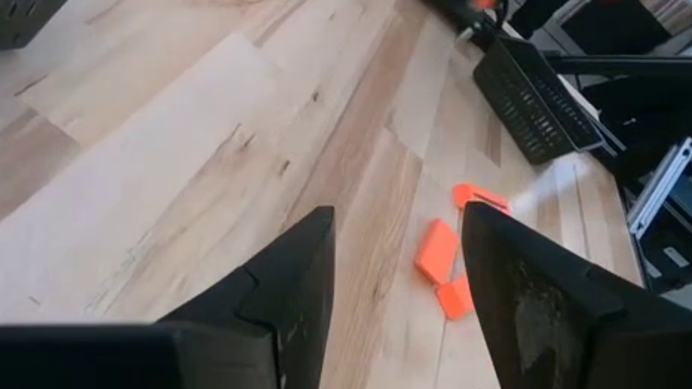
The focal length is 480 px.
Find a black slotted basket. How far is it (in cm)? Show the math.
Pixel: (547, 123)
Edges: (493, 45), (567, 152)
Apparent size = sqrt((567 - 493)^2 + (152 - 45)^2) = 130 px
Real size ≈ 14.1 cm
Depth = focal length * real size / apparent size = 480 * 14.1 / 130 = 52.1 cm
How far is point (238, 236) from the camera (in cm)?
24.5
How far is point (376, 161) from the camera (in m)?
0.355
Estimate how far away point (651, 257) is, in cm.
73.6
